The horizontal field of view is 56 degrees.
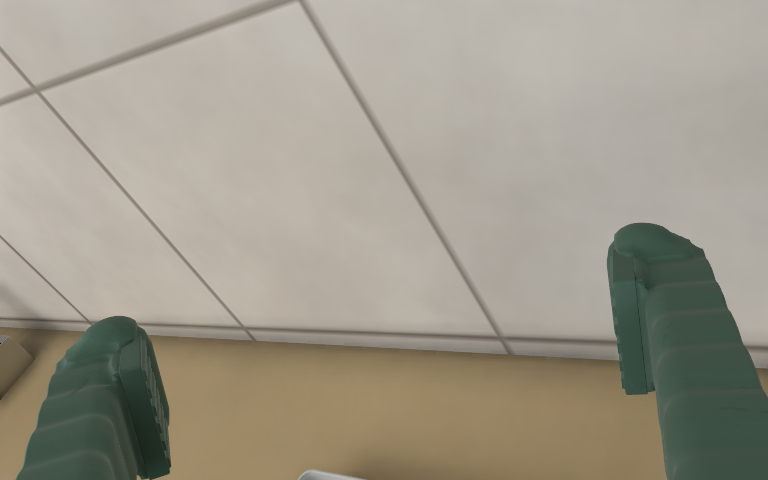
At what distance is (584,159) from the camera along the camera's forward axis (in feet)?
1.331

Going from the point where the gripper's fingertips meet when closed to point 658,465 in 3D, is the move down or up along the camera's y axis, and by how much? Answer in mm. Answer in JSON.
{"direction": "down", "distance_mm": 111}

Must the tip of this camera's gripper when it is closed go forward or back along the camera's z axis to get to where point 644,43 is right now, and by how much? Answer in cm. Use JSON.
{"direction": "forward", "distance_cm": 10.9}

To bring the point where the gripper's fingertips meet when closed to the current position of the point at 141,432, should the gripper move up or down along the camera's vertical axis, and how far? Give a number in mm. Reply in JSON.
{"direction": "down", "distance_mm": 23}

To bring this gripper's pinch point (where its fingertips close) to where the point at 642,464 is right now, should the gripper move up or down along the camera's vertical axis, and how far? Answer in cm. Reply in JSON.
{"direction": "down", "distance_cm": 11.2}

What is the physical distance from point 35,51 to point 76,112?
57mm

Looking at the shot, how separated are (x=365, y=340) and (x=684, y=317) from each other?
0.513 metres

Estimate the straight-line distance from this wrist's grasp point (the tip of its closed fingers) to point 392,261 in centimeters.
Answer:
32.3

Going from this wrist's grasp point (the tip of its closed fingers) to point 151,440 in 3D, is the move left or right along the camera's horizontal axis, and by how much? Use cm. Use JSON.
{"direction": "left", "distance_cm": 6.2}

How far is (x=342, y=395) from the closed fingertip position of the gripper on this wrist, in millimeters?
421

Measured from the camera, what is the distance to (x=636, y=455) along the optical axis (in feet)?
1.521

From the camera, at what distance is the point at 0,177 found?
0.741m

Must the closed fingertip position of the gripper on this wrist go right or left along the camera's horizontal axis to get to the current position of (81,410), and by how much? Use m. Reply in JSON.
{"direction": "left", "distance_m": 0.072}

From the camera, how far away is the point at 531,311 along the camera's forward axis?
526mm

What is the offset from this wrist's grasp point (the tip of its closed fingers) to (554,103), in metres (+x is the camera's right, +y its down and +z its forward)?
(0.091, -0.101, 0.155)

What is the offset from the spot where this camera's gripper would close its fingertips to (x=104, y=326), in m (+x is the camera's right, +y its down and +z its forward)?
(-0.082, -0.003, -0.017)

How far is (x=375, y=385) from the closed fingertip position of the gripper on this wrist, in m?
0.406

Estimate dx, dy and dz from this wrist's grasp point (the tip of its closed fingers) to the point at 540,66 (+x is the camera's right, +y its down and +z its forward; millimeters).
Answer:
(80, -118, 142)

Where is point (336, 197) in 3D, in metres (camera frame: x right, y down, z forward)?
(-0.034, -0.031, 0.527)

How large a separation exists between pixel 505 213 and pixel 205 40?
221 millimetres
